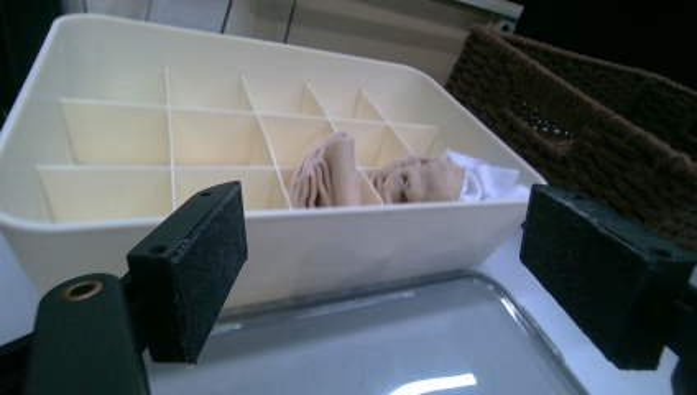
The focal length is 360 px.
[INFO] more distant: point (357, 134) or point (467, 20): Point (467, 20)
[INFO] more distant: point (536, 66) or the cream divided organiser box at pixel (115, 78): Point (536, 66)
[INFO] more distant: point (87, 198) or point (515, 111): Point (515, 111)
[INFO] more distant: point (612, 366) or point (288, 359): Point (612, 366)
[INFO] Euclidean point (357, 134)–point (467, 20): 1771 mm
[INFO] est. distance point (515, 111) to the cream divided organiser box at pixel (115, 78): 341 mm
